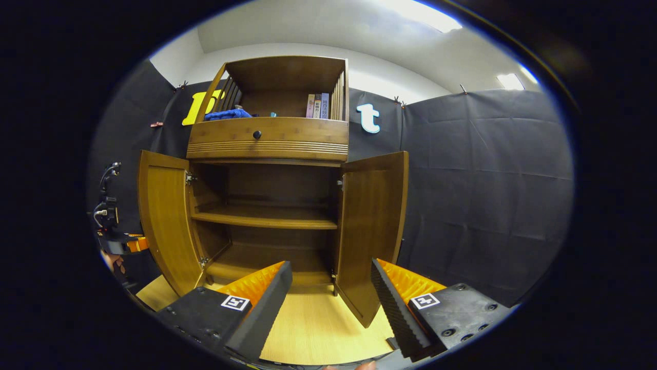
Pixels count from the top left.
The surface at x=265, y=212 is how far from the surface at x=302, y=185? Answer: 289 mm.
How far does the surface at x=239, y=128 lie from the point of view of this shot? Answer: 438 mm.
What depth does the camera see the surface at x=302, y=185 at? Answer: 881 mm.
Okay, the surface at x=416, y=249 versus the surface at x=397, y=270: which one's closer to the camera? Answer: The surface at x=397, y=270.
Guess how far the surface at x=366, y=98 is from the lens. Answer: 1153 mm.
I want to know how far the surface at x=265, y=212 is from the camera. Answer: 659 mm.
